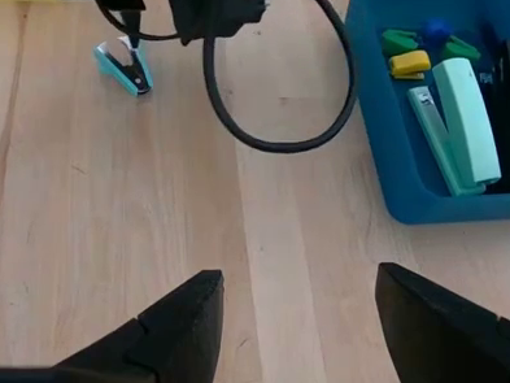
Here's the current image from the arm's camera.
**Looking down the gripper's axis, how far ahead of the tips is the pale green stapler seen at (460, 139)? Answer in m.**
0.268 m in the pointing direction.

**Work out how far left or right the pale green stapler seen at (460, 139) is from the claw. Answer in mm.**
About 165 mm to the right.

